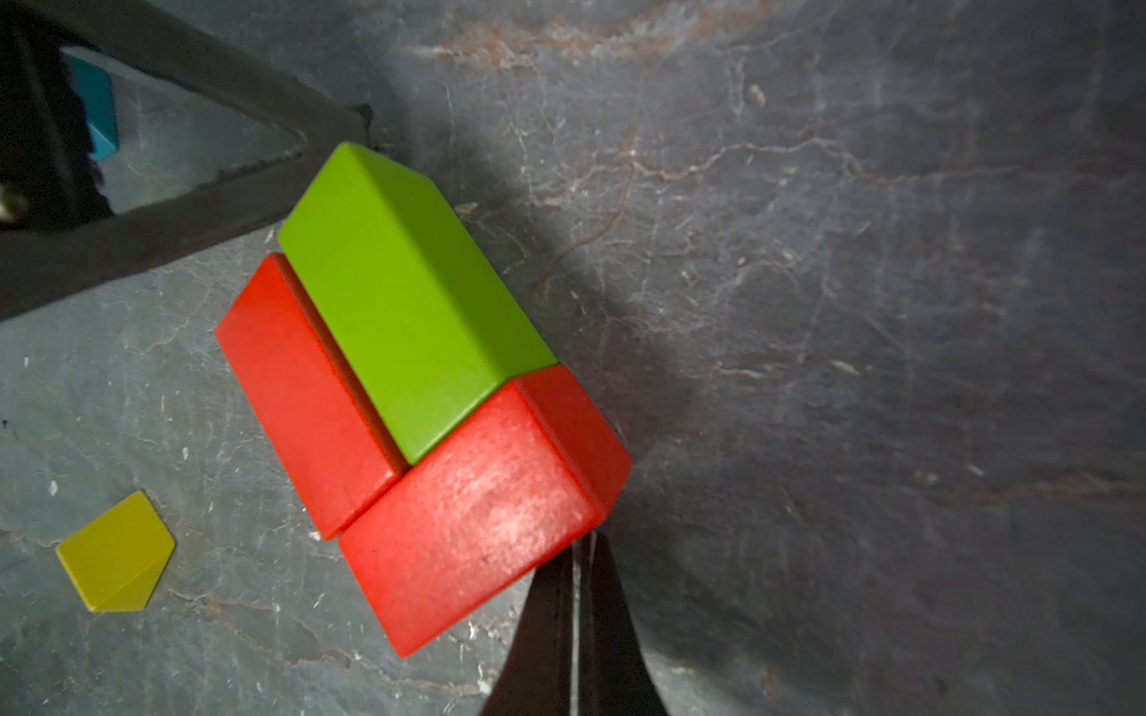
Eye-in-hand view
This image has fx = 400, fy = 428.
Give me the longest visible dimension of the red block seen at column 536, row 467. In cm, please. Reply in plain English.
Judging from the image, the red block seen at column 536, row 467 is about 6.3cm long.
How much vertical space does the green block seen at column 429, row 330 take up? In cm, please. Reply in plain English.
In this pose, the height of the green block seen at column 429, row 330 is 3.1cm.
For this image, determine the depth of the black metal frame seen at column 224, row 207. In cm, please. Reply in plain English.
Along the camera's viewing axis, the black metal frame seen at column 224, row 207 is 9.1cm out.
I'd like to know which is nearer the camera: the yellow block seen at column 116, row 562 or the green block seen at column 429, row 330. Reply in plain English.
Between the yellow block seen at column 116, row 562 and the green block seen at column 429, row 330, the one closer to the camera is the green block.
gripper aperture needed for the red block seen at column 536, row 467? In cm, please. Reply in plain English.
The red block seen at column 536, row 467 is roughly 2.8cm across.
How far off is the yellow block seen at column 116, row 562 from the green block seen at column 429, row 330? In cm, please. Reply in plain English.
The yellow block seen at column 116, row 562 lies at a distance from the green block seen at column 429, row 330 of about 18.4cm.
